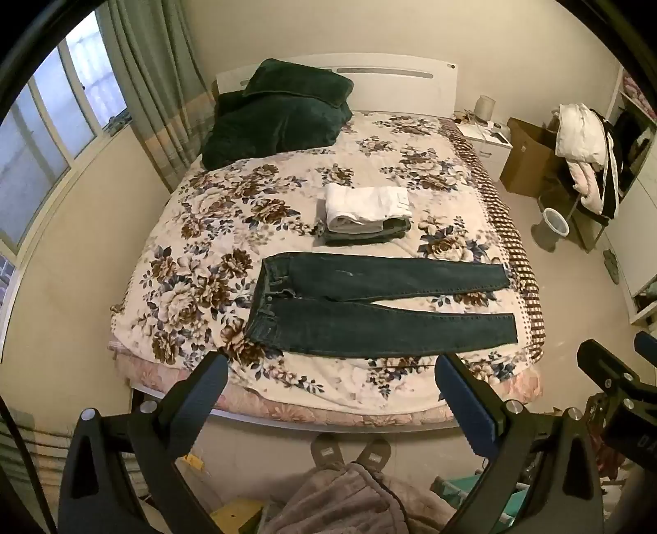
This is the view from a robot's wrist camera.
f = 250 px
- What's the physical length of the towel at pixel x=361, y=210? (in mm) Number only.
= 285
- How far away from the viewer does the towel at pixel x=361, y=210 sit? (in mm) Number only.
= 804
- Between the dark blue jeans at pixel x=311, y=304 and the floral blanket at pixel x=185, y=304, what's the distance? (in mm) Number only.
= 470
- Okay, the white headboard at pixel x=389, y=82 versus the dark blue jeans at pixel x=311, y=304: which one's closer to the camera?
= dark blue jeans
